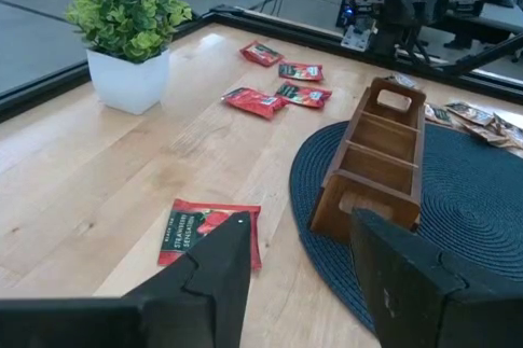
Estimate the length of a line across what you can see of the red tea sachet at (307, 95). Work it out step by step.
Actual size ≈ 6.9 cm
Endpoints: (279, 89), (324, 100)
Size in pixels = √((324 - 279)² + (100 - 89)²) = 46 px
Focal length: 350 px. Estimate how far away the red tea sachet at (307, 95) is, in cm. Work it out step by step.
Depth = focal length × actual size / size in pixels = 350 × 6.9 / 46 = 52.5 cm
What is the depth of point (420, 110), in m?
0.389
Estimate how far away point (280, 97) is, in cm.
48.5
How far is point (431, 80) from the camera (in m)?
0.681
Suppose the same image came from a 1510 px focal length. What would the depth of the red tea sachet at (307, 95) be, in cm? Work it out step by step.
Depth = focal length × actual size / size in pixels = 1510 × 6.9 / 46 = 226.5 cm
